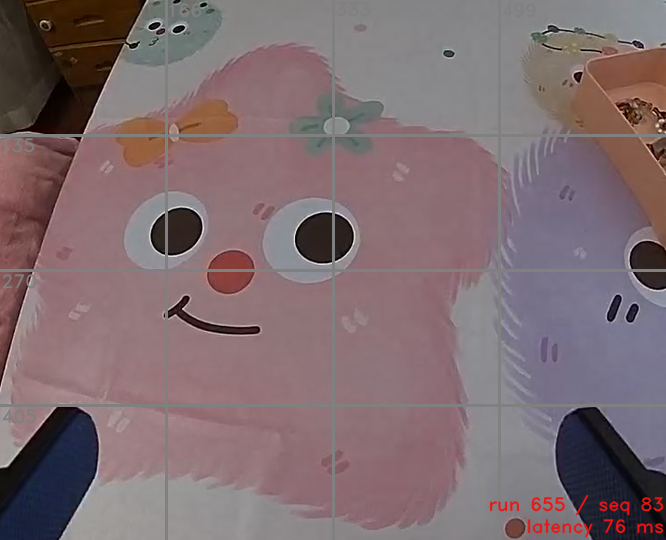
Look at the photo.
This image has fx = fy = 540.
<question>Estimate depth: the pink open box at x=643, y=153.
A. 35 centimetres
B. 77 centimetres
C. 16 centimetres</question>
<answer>A</answer>
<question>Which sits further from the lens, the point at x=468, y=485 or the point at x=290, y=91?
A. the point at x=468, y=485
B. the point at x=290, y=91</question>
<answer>B</answer>
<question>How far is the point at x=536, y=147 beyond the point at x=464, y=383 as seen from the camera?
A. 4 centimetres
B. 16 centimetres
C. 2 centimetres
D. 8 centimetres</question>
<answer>D</answer>
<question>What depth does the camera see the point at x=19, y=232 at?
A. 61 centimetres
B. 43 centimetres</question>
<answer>A</answer>
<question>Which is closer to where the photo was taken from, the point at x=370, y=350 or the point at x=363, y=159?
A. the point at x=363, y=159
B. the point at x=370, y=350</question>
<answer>B</answer>
